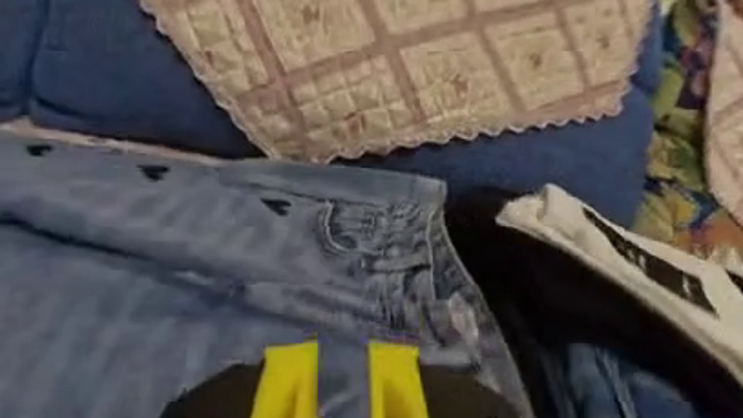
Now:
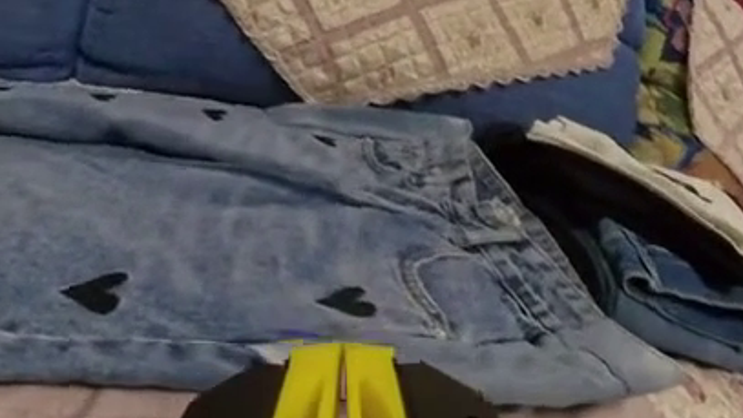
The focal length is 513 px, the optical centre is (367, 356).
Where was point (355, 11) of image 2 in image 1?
[321, 51]
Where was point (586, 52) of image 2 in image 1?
[592, 98]
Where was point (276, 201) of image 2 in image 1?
[173, 313]
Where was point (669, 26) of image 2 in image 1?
[687, 68]
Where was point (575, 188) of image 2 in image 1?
[543, 303]
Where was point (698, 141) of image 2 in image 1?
[713, 199]
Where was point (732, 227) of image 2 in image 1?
[739, 351]
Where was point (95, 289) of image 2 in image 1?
out of view
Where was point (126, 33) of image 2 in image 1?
[76, 73]
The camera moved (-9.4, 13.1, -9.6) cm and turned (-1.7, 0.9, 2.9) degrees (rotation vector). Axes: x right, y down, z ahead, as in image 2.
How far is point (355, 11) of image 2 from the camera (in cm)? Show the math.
In image 1: (321, 51)
Lens distortion: too large to triangulate
Depth ≈ 89.7 cm
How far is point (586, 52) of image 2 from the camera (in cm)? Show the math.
In image 1: (592, 98)
Lens distortion: too large to triangulate
Depth ≈ 107.3 cm
